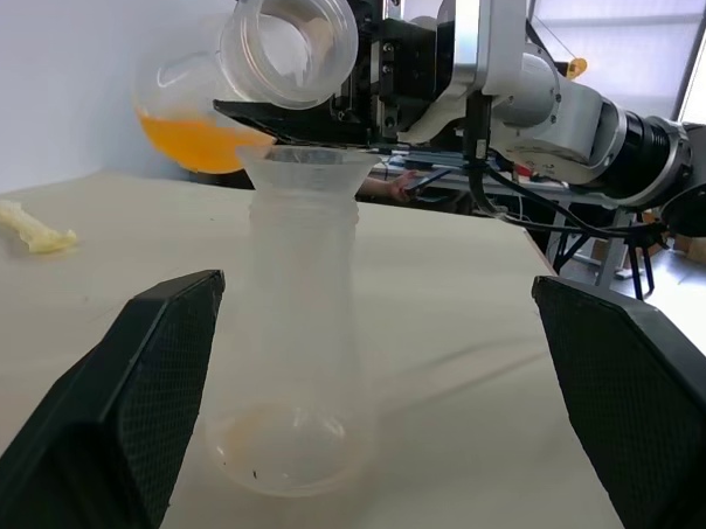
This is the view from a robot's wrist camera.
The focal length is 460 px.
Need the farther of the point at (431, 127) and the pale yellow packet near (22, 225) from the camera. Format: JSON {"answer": "pale yellow packet near (22, 225)"}
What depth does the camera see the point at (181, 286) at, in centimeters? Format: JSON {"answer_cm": 8.3}
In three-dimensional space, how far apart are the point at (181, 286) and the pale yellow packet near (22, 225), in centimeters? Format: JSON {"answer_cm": 51.6}
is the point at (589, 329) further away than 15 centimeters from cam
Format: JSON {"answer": false}
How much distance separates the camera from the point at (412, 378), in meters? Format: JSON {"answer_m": 0.289}
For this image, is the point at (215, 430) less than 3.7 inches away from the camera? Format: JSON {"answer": false}
